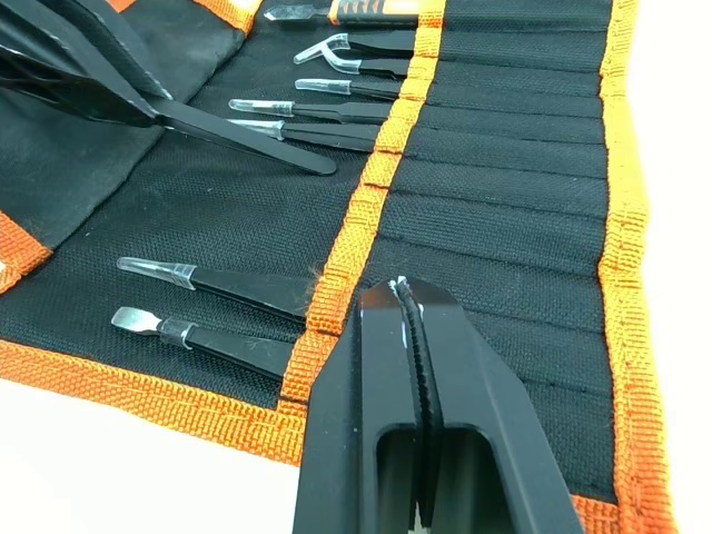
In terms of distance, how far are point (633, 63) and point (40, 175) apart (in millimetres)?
201

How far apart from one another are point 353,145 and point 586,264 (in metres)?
0.079

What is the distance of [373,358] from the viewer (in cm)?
6.5

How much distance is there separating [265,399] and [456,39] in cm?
14.9

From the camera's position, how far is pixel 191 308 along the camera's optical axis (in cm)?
11.7

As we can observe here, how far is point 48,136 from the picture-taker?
0.146m

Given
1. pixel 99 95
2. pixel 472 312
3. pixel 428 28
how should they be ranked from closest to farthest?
1. pixel 472 312
2. pixel 99 95
3. pixel 428 28

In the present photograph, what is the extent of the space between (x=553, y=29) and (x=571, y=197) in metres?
0.082

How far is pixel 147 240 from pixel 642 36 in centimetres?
17.7

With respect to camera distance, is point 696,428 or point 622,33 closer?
point 696,428

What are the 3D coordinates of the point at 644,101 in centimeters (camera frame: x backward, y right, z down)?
(-13.6, 9.2, -5.2)

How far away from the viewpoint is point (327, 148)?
0.480ft

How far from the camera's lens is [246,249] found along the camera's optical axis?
126 mm

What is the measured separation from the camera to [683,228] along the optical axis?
0.366ft

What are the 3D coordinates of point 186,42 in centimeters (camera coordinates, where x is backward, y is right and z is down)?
(-18.5, -7.3, -9.6)

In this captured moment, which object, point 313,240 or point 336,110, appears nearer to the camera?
point 313,240

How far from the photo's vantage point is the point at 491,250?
0.114 metres

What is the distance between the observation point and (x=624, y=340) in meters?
0.096

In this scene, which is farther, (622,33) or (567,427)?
(622,33)

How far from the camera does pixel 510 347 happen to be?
0.325 feet

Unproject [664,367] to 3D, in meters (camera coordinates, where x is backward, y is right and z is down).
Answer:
(-0.093, 0.067, 0.022)

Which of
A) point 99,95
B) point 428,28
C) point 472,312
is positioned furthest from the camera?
point 428,28

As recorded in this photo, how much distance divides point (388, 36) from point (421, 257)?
0.109m
